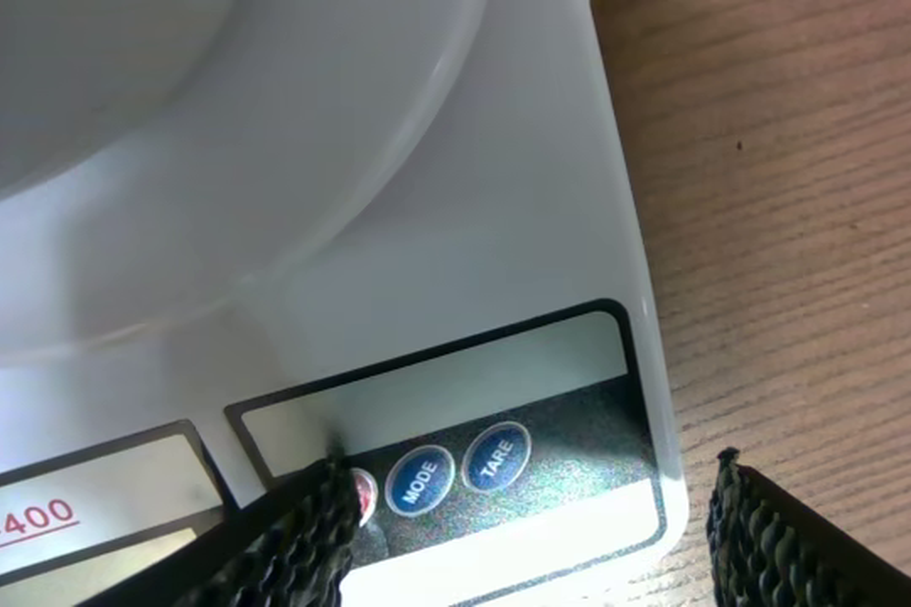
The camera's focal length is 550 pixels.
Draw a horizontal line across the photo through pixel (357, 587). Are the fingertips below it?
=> no
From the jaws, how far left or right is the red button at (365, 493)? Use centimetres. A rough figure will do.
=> 3 cm to the left
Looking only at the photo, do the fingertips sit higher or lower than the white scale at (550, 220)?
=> lower
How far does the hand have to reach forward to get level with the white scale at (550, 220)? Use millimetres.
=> 15 mm
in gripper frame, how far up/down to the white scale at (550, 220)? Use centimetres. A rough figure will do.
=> 5 cm up
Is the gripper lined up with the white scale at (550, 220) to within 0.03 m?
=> no
